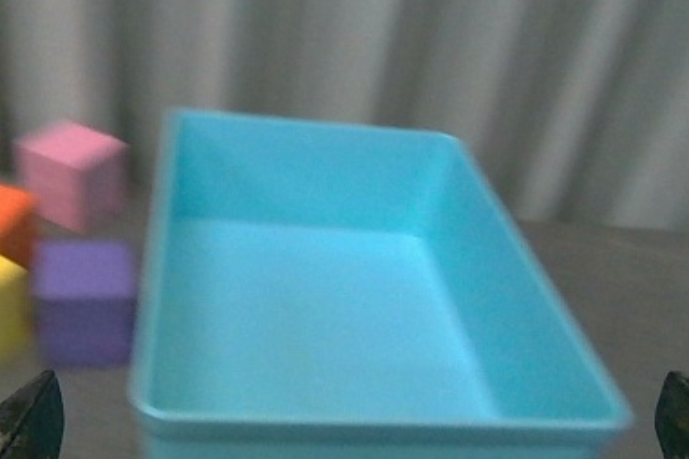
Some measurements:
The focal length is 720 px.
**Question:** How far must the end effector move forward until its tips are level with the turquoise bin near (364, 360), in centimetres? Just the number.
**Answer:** 31.7

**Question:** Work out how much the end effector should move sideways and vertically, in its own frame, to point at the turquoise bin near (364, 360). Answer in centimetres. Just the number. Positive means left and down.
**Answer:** (-4.5, 26.4)

